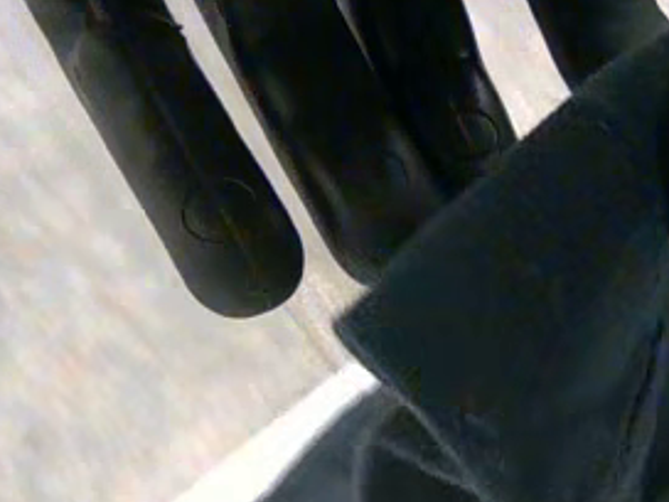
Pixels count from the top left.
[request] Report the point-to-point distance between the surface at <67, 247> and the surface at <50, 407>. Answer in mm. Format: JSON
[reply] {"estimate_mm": 112}
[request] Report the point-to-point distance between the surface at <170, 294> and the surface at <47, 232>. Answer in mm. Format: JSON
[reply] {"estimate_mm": 92}
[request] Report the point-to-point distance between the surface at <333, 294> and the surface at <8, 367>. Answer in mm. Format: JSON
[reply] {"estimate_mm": 234}
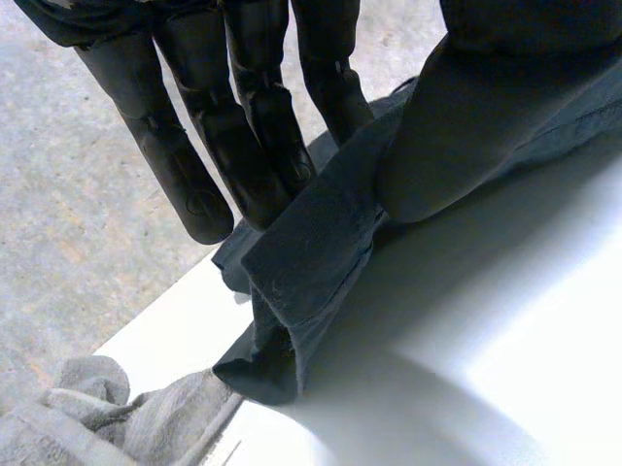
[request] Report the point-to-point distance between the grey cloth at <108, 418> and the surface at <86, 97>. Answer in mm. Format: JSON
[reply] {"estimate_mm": 498}
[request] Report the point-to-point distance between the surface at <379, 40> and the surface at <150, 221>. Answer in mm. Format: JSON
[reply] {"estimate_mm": 593}
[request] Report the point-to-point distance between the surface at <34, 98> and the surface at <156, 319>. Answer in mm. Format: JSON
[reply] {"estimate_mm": 377}
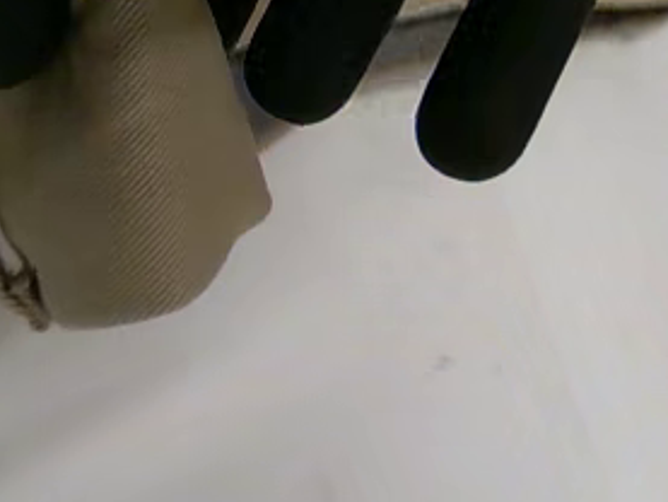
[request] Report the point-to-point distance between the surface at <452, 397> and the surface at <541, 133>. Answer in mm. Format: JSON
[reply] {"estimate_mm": 101}
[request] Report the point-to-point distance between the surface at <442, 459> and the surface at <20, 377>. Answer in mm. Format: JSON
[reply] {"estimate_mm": 134}
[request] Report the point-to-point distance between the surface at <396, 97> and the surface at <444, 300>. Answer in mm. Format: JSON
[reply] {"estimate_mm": 63}
